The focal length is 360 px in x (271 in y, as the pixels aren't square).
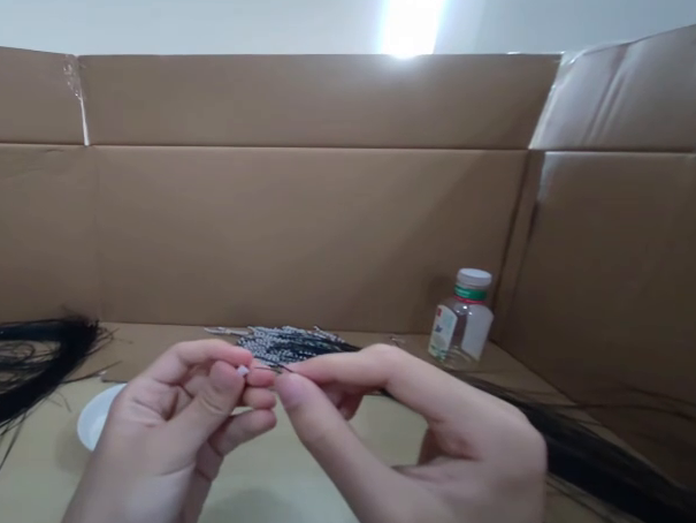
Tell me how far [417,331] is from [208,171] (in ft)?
1.835

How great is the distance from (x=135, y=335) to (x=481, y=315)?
1.892ft

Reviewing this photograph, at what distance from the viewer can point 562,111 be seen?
63.9cm

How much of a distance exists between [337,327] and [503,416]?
617mm

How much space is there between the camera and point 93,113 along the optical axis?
44.5 cm

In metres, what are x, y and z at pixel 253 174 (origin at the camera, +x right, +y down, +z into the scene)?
(-0.154, -0.196, 0.591)

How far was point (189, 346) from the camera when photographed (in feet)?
0.599

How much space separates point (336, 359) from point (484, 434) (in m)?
0.051

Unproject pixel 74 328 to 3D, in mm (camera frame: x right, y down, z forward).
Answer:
(-477, 172, 560)

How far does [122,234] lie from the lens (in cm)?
55.4

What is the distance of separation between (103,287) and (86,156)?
1.053ft

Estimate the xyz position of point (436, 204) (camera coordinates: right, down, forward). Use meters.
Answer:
(0.142, -0.135, 0.701)

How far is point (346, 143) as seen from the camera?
0.617 m

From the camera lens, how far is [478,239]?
0.743m

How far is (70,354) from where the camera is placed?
0.515 m

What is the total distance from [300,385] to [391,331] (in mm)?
648

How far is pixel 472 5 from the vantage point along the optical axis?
2.296 ft

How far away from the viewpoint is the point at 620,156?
0.588 metres
